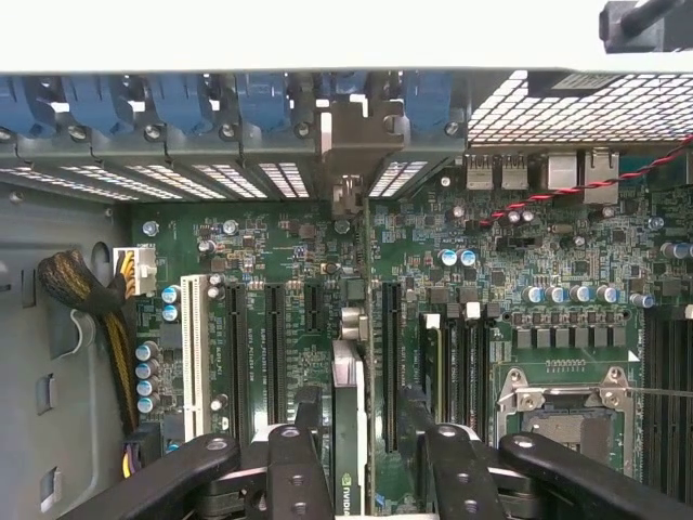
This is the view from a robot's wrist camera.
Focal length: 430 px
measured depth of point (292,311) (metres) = 0.225
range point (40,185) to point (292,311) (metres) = 0.122
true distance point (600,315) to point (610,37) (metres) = 0.190
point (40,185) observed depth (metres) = 0.152
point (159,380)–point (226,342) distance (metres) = 0.041
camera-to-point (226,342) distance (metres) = 0.223
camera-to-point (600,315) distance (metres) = 0.229
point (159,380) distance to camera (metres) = 0.223
